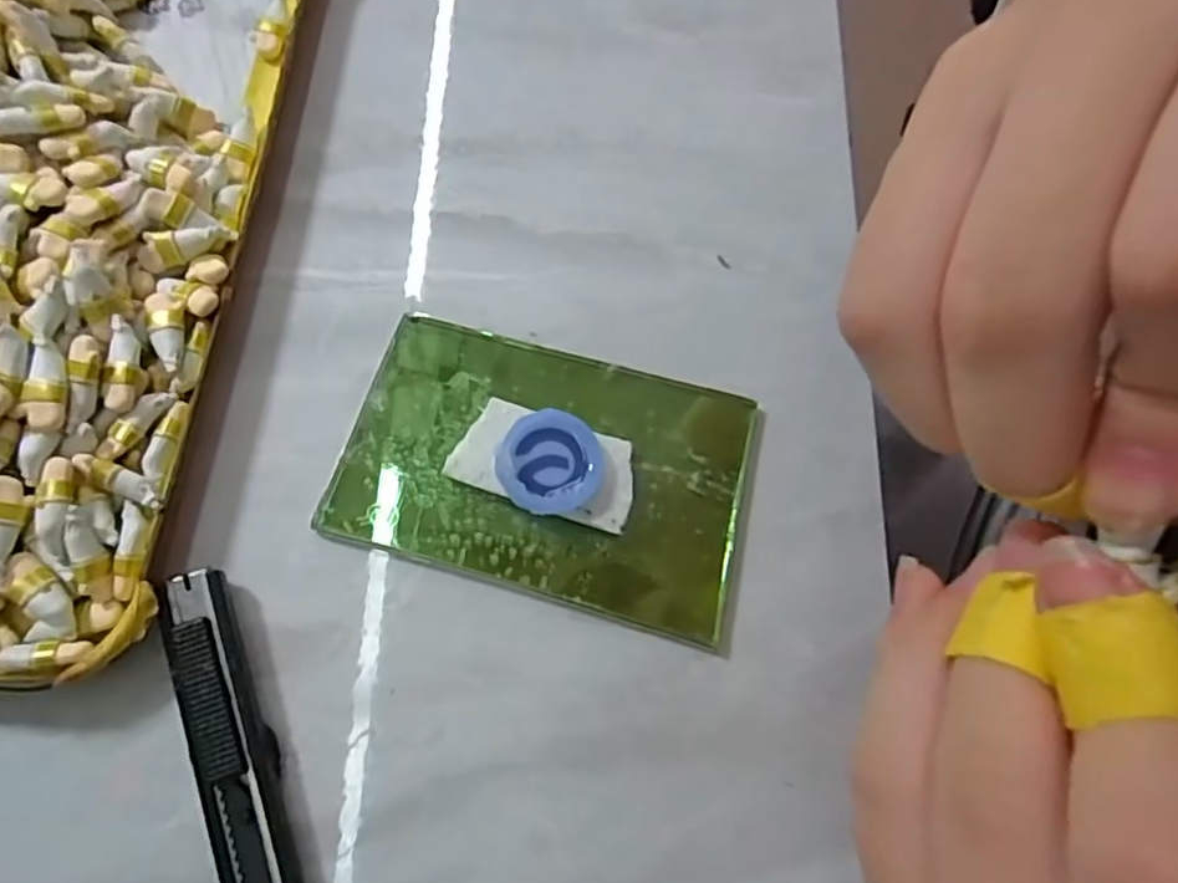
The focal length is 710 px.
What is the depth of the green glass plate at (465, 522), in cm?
18.6
